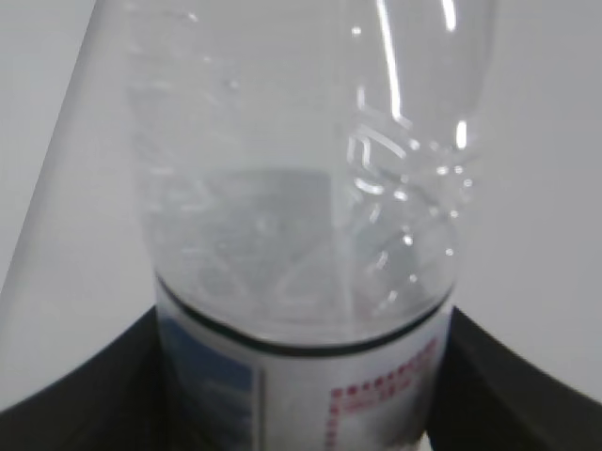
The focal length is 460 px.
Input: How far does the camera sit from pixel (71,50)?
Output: 42.4cm.
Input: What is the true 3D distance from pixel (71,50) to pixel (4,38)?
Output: 5.3cm.
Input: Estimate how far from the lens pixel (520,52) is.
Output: 32.8cm.
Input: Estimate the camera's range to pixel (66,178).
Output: 38.5cm.
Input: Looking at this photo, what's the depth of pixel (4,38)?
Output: 38.8cm.
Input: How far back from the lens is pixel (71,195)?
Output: 38.3cm.
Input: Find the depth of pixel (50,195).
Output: 38.2cm.
